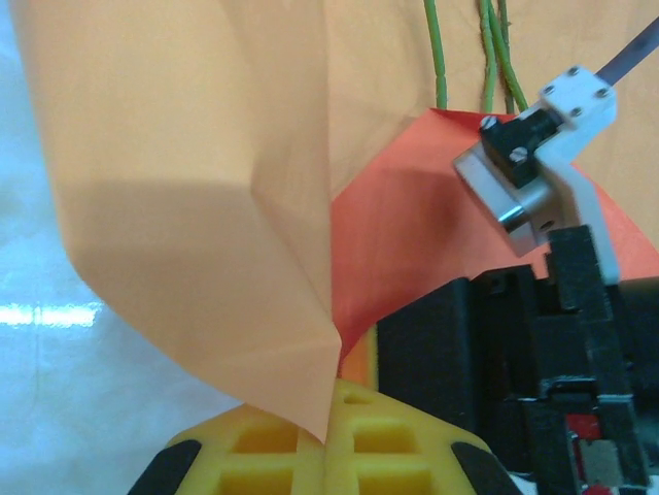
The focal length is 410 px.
[request] Compute the depth of the spot at (432, 310) in camera coordinates. Tell me briefly.
[reply] Estimated at 13.5 cm.
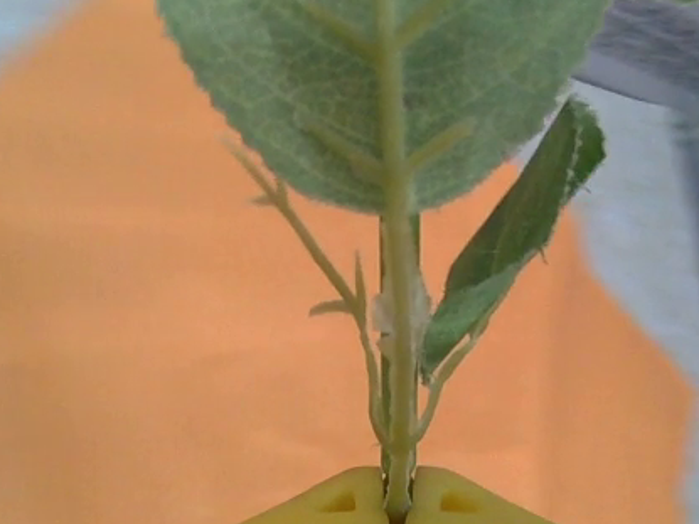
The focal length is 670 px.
[request] Compute the depth of the spot at (112, 290) in camera coordinates. Tell me briefly.
[reply] Estimated at 29.4 cm.
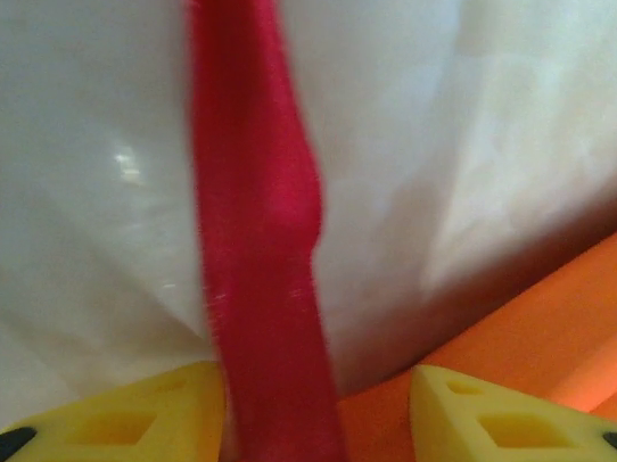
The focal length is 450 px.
[request] Compute the depth of the spot at (294, 162) in camera coordinates. Tell me briefly.
[reply] Estimated at 6.5 cm.
